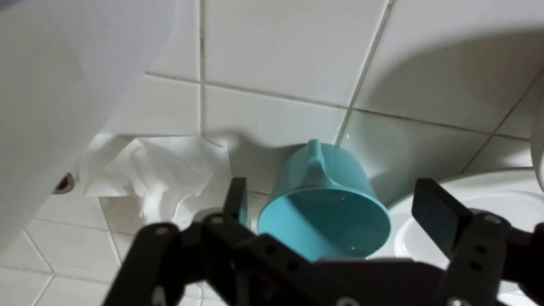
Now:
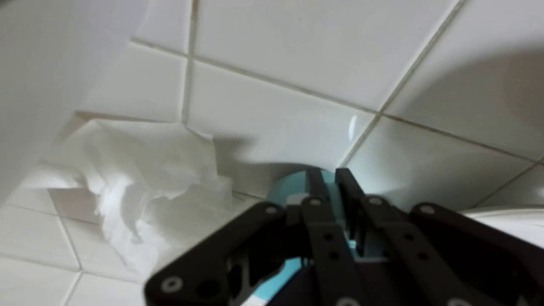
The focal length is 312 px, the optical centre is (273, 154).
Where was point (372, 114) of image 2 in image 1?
[344, 110]
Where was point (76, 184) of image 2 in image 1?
[125, 192]
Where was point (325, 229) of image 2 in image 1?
on the gripper
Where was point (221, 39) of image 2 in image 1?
[222, 67]
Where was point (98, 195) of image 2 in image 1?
[142, 198]
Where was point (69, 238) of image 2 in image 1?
[118, 252]
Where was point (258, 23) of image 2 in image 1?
[246, 52]
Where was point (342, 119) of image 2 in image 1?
[322, 115]
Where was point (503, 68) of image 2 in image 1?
[434, 60]
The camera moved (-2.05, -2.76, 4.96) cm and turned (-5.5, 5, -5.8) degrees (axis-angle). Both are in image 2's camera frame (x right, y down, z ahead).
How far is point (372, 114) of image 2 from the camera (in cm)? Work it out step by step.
Match in image 1: (344, 110)
Lens distortion: small
Without the rotation = (344, 110) rotated by (5.5, -5, 5.8) degrees = (322, 86)
Disparity in x = 322 − 372 = -50 px
Pixels from centre = 322 − 273 = 49 px
Depth = (focal length × move right − pixels from centre × move ahead) / disparity = (312 × (-2.05) − 49 × 4.96) / (-50) = (-639.6 − 243.04) / (-50) = -882.64 / (-50) = 17.7 cm
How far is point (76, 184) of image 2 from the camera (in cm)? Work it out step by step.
Match in image 1: (125, 192)
Lens distortion: small
Without the rotation = (125, 192) rotated by (5.5, -5, 5.8) degrees = (89, 146)
Disparity in y = 146 − 184 = -38 px
Pixels from centre = 146 − 154 = -8 px
Depth = (focal length × move down − pixels from centre × move ahead) / disparity = (312 × (-2.76) − (-8) × 4.96) / (-38) = (-861.12 − (-39.68)) / (-38) = -821.44 / (-38) = 21.6 cm
